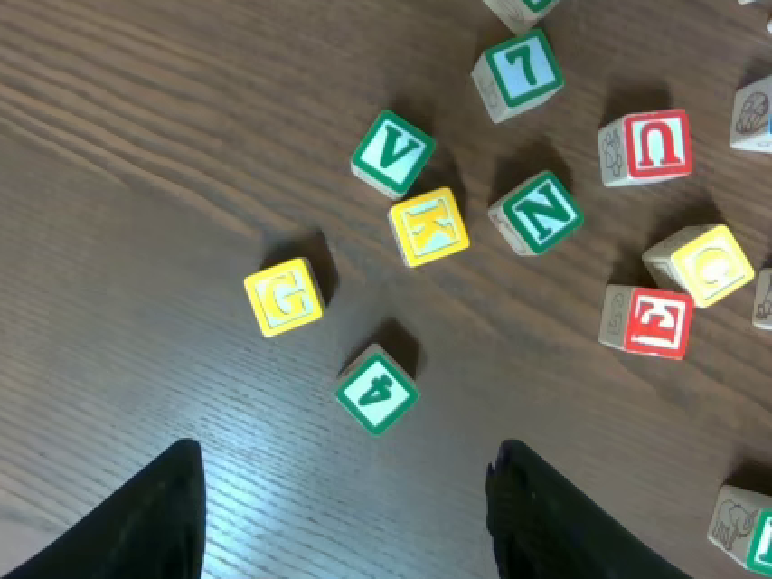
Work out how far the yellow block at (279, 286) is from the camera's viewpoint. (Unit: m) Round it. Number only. 0.28
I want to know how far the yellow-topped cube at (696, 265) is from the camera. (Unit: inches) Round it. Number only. 11
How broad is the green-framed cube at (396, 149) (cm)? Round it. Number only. 3
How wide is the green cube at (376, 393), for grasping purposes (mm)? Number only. 33
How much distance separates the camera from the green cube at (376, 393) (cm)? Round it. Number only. 27
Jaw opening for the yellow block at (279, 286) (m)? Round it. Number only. 0.03
